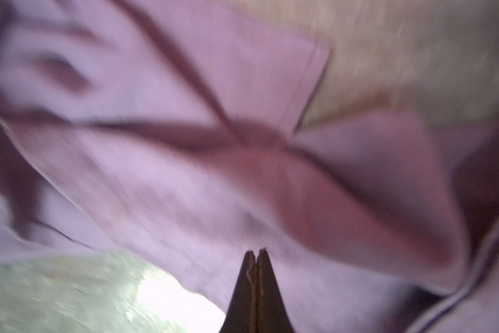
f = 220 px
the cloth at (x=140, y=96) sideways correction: Left: 10 centimetres
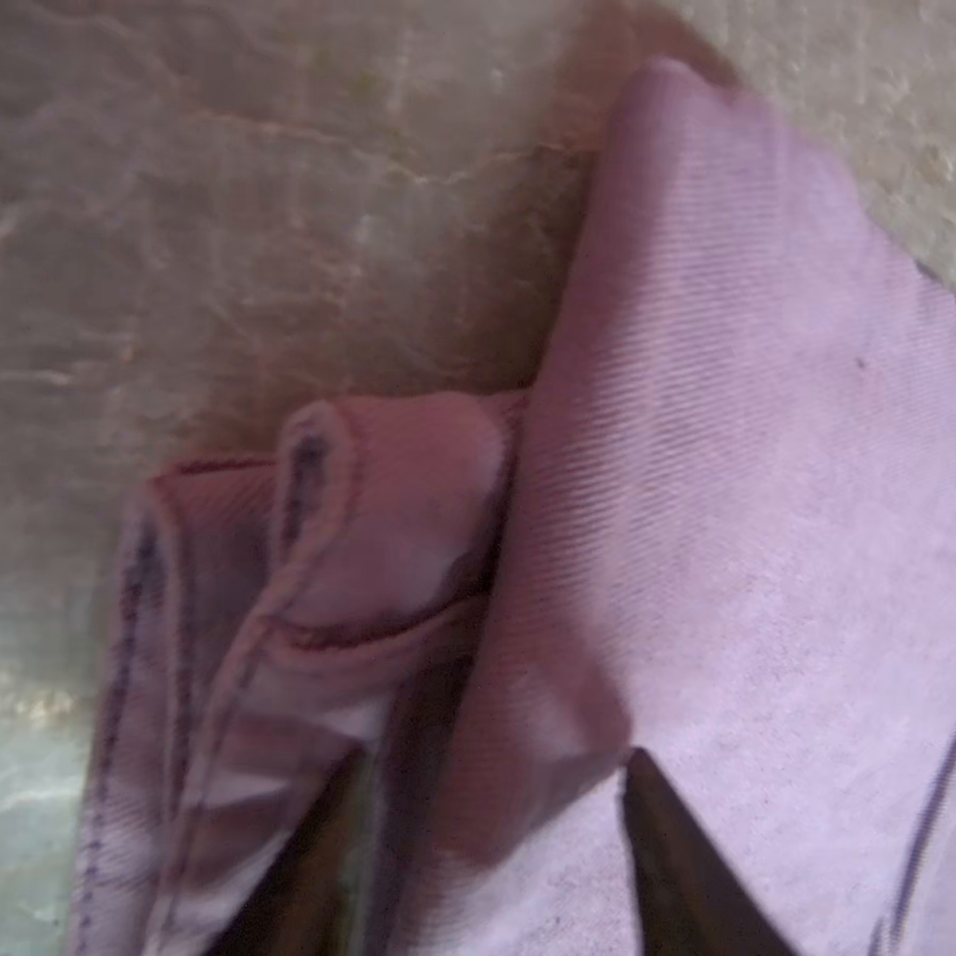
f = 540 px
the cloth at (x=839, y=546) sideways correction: Right: 7 centimetres
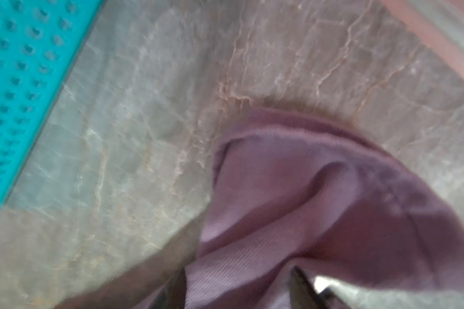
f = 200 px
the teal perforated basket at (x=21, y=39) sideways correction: Left: 12 centimetres
